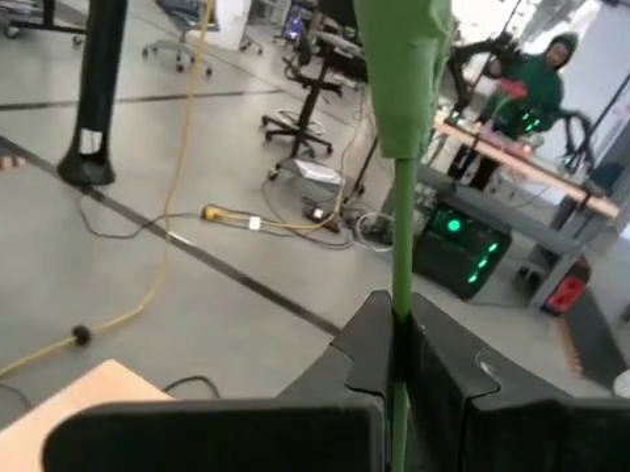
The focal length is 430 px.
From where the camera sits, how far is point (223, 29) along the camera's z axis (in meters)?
5.392

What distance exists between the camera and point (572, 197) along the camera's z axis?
91.85 inches

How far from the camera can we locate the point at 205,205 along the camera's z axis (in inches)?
97.47

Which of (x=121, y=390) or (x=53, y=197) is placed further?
(x=53, y=197)

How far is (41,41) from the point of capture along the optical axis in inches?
153.00

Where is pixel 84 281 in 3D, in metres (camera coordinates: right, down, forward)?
(-0.872, 0.173, 1.706)

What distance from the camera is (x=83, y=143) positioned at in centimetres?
228.3

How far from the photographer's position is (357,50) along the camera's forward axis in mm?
2501

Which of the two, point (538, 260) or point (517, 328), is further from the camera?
point (538, 260)

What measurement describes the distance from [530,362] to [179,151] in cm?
255.4

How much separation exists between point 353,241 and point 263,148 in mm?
1287

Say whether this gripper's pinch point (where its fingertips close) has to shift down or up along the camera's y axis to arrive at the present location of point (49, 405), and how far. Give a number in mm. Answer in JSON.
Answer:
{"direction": "down", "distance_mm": 107}

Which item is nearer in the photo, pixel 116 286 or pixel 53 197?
pixel 116 286

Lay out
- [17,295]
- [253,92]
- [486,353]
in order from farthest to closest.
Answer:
[253,92]
[17,295]
[486,353]

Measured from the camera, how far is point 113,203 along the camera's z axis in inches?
86.54

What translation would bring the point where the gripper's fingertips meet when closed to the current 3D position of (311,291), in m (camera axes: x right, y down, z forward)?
(-0.033, 0.255, 2.004)

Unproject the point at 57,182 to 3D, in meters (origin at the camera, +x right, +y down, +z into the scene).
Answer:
(-1.247, -0.258, 2.195)

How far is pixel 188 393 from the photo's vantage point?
1.427m

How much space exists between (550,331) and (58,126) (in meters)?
3.296

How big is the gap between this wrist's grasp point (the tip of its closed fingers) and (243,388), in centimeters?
151.4

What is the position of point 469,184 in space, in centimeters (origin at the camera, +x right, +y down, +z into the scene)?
(103.1, -34.7, 275.3)

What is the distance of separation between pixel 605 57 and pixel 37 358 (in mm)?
4493

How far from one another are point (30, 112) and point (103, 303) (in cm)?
173.7

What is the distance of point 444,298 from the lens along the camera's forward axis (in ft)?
8.151

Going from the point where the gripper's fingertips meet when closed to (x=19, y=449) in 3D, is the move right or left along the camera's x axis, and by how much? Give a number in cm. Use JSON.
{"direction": "left", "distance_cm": 21.9}

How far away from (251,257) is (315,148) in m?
1.778

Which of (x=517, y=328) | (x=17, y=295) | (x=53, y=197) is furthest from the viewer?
(x=517, y=328)
